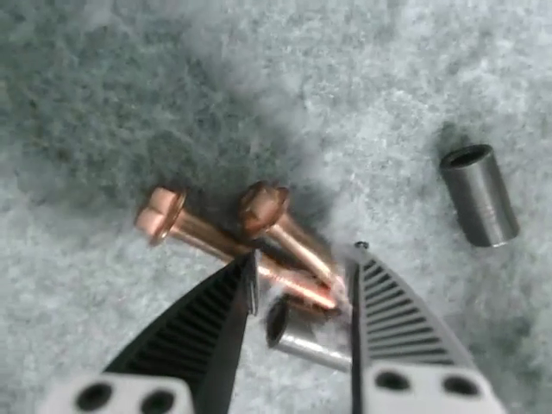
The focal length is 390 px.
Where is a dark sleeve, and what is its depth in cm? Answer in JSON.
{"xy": [479, 197], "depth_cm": 13.2}
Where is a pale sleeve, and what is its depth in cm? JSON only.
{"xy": [302, 338], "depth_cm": 13.3}
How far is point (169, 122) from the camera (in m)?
0.118
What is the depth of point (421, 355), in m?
0.085
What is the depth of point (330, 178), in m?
0.133
